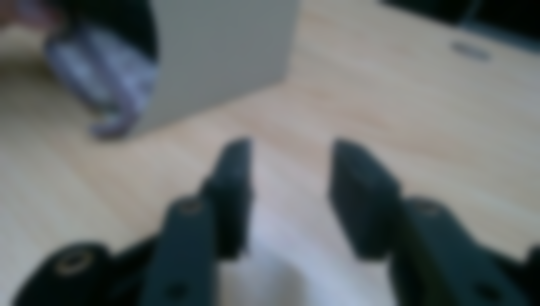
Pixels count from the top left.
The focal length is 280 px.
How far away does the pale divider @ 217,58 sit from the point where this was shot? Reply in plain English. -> It's about 0.175 metres away.
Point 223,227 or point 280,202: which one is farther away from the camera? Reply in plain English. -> Point 280,202, it's more distant.
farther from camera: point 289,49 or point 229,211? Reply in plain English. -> Point 289,49 is further away.
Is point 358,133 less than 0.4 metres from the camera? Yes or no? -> Yes.
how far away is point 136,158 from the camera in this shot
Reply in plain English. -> About 0.155 metres.
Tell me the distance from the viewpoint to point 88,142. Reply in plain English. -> Point 88,142 sits about 0.159 metres away.
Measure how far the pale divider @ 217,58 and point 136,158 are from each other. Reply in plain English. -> It comes to 0.078 metres.
